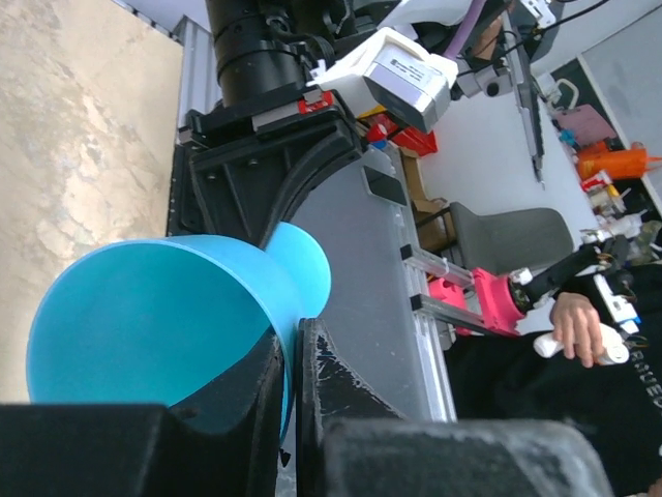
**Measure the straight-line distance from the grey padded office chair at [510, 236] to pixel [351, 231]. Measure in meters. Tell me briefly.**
The grey padded office chair at [510, 236] and pixel [351, 231] sit about 1.889m from each other.

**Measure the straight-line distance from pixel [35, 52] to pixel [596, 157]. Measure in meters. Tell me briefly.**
Pixel [35, 52] and pixel [596, 157] sit about 2.735m from each other.

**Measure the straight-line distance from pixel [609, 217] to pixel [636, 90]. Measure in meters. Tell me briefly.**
Pixel [609, 217] and pixel [636, 90] sit about 0.883m from each other.

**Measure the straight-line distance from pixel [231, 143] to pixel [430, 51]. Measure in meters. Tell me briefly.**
Pixel [231, 143] and pixel [430, 51] sit about 0.331m from each other.

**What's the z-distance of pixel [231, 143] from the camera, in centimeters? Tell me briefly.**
From the viewpoint of this photo, pixel [231, 143] is 26.9cm away.

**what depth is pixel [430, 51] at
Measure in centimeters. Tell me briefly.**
The distance between the lens and pixel [430, 51] is 50.3cm.

